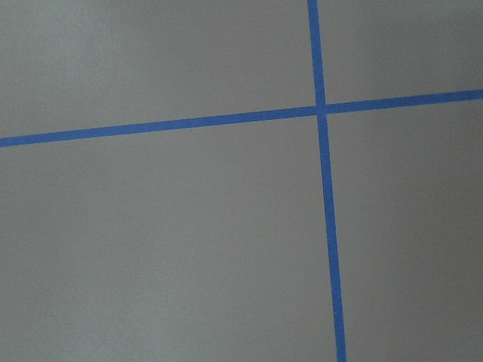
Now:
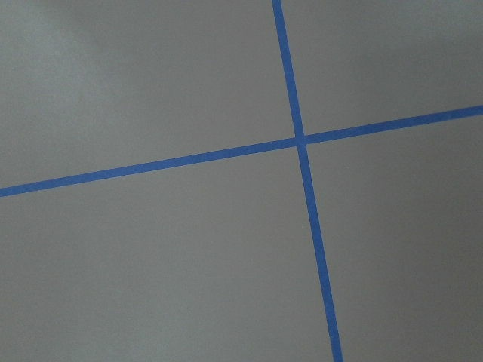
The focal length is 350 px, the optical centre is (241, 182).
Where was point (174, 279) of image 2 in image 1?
[179, 244]
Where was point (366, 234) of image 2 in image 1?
[380, 211]
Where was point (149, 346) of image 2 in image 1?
[148, 310]
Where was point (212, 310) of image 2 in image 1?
[216, 278]
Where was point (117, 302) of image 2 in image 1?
[118, 263]
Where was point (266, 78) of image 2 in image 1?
[290, 40]
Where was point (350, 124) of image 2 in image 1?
[374, 96]
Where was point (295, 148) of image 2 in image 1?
[315, 117]
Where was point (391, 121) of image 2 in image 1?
[417, 96]
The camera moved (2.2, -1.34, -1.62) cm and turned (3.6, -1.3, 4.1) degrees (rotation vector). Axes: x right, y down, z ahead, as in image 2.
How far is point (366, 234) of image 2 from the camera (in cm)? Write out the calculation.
Match in image 1: (380, 211)
Lens distortion: small
Without the rotation = (380, 211) rotated by (-3.6, 1.3, -4.1) degrees = (393, 223)
Shift in x = 393 - 366 = 27 px
Pixels from centre = 393 - 241 = 152 px
Depth = (focal length × move right - pixels from centre × move ahead) / shift = (350 × 2.2 - 152 × (-1.62)) / 27 = (770 - (-246.24)) / 27 = 1016.24 / 27 = 37.6 cm
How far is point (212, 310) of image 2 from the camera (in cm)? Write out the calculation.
Match in image 1: (216, 278)
Lens distortion: small
Without the rotation = (216, 278) rotated by (-3.6, 1.3, -4.1) degrees = (231, 303)
Shift in x = 231 - 212 = 19 px
Pixels from centre = 231 - 241 = -10 px
Depth = (focal length × move right - pixels from centre × move ahead) / shift = (350 × 2.2 - (-10) × (-1.62)) / 19 = (770 - 16.2) / 19 = 753.8 / 19 = 39.7 cm
